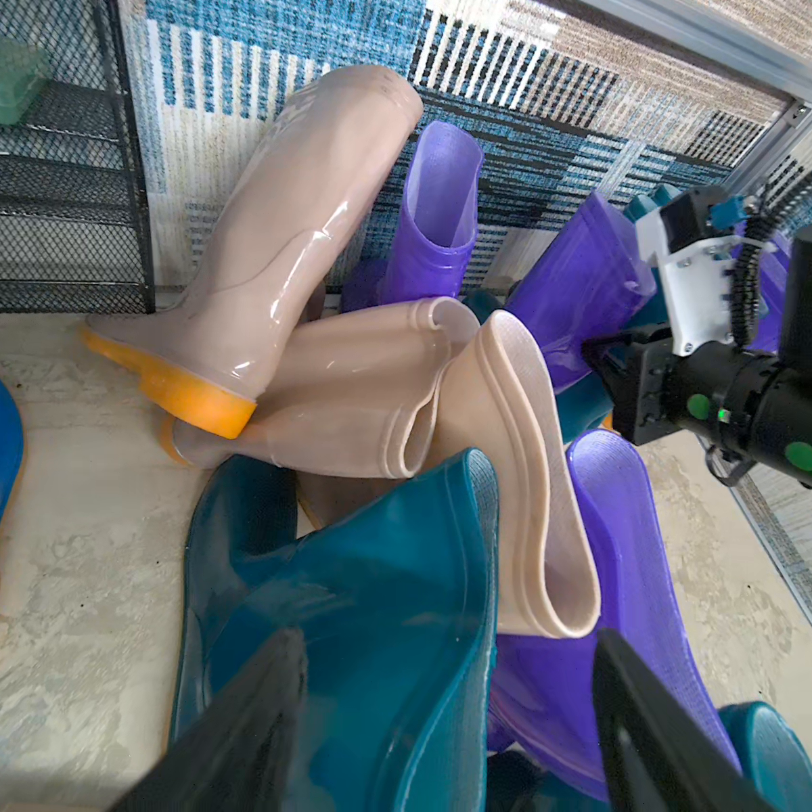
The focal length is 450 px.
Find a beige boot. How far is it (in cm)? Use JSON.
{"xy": [344, 418], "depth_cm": 29.4}
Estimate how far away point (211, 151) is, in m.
0.435
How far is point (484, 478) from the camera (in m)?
0.247
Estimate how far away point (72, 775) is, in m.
0.297
